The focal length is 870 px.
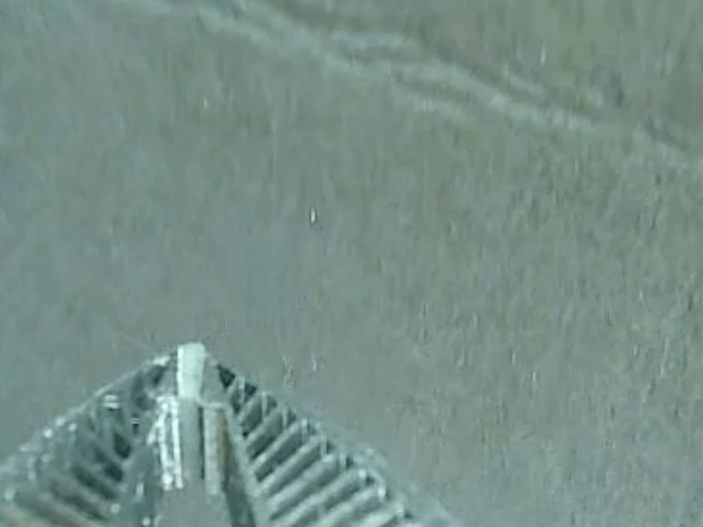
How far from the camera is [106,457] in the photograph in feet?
0.337

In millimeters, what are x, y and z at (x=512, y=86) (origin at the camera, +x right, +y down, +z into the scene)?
(39, -43, 217)

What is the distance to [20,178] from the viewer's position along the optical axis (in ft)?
0.681

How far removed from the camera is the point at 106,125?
0.207 meters

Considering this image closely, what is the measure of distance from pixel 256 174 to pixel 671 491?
5.48 inches

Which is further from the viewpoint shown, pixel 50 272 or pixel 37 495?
pixel 50 272

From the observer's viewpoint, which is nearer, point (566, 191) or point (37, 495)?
point (37, 495)

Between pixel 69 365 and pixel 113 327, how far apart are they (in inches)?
0.61

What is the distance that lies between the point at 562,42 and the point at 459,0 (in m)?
0.027

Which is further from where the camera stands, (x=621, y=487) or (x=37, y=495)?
(x=621, y=487)

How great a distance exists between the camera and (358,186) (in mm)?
220

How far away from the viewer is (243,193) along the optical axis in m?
0.219

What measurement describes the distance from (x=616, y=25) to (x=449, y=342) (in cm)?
8.7

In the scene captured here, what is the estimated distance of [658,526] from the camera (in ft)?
0.799

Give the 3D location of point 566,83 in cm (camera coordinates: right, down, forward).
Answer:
(5.2, -4.4, 21.7)

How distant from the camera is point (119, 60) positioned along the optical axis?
0.203 metres

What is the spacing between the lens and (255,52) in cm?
20.6

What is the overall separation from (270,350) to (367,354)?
0.025m

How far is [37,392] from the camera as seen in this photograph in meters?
0.221

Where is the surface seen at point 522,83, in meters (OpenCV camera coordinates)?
(0.041, -0.044, 0.216)

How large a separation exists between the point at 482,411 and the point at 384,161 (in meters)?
0.072
